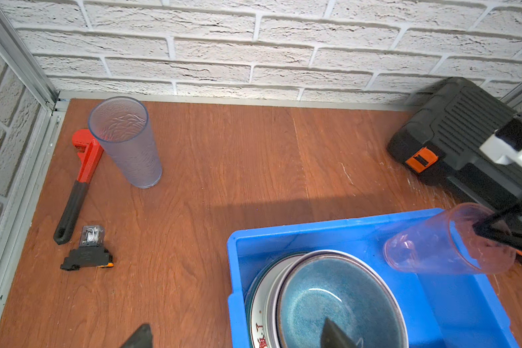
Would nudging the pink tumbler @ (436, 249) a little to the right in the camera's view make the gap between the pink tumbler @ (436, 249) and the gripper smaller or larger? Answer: larger
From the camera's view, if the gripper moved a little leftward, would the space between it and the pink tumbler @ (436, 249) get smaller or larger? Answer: larger
